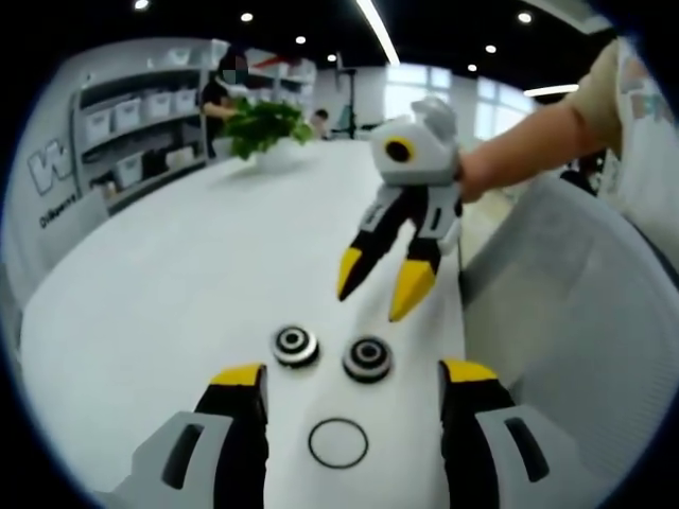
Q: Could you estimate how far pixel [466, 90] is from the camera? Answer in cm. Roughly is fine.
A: Close to 336 cm.
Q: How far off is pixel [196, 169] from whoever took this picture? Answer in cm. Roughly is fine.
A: Somewhere near 215 cm.
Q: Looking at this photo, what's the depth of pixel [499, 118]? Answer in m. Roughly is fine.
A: 3.44 m, roughly.
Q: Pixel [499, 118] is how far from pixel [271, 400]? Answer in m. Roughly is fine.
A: 5.78 m
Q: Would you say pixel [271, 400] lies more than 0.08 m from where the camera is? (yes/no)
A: Yes.
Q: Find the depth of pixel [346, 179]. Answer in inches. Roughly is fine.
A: 26 in from the camera.
